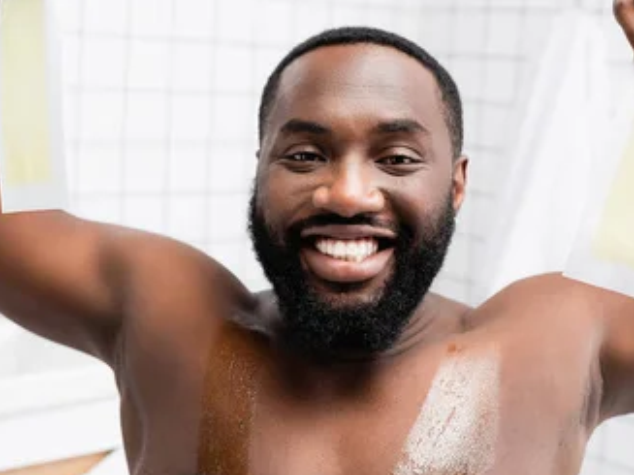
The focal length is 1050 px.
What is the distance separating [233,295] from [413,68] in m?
0.32

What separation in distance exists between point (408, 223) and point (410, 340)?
15 cm

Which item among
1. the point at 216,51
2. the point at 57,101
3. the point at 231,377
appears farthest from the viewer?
the point at 216,51

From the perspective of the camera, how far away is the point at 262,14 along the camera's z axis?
8.21 ft

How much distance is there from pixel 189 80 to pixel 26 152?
1503 millimetres

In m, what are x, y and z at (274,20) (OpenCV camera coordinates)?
(-0.10, -0.52, 2.53)

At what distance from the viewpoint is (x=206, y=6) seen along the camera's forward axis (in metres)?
2.39

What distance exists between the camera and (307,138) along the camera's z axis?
1067 millimetres

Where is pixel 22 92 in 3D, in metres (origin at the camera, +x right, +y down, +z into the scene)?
(-0.25, -0.13, 0.91)

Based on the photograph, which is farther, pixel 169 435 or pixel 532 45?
pixel 532 45

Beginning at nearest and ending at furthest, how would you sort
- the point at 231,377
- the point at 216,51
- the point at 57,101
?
1. the point at 57,101
2. the point at 231,377
3. the point at 216,51

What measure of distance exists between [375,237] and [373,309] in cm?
7

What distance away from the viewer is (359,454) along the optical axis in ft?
3.43

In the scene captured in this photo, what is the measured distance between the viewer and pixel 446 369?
110cm

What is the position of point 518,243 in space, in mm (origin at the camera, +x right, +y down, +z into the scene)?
(396, 11, 2051)

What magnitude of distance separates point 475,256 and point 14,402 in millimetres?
1375

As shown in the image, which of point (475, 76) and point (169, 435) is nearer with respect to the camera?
point (169, 435)

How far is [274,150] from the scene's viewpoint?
109cm

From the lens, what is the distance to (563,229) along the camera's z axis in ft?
6.63

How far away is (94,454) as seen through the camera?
1.77m

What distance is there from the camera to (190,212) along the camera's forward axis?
8.03 ft

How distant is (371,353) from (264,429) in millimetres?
138

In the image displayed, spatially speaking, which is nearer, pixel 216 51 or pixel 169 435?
pixel 169 435
